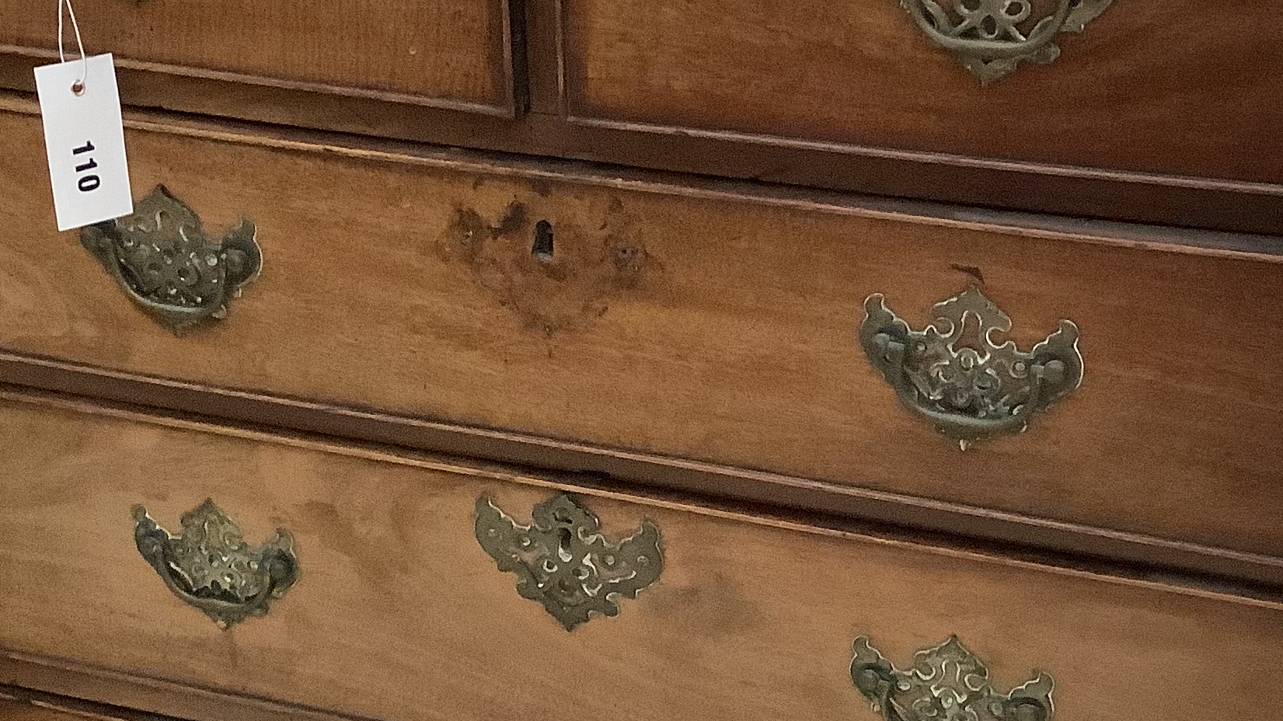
The real-world width of the white paper tag at [83, 143] is close to 0.03 m.
The longest measurement of the white paper tag at [83, 143] is around 0.07 m.
The distance between the lens and the white paper tag at [83, 143] is 1.44 m.
